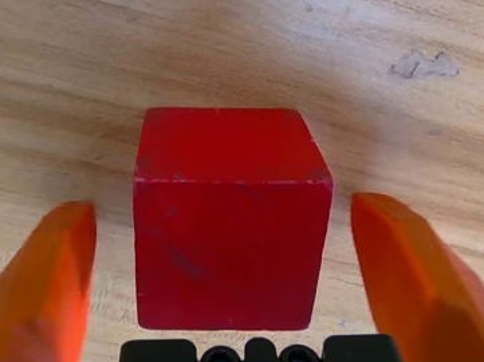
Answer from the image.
How wide must the gripper open to fit around the red cube at (227, 244), in centimetres? 3.9 cm
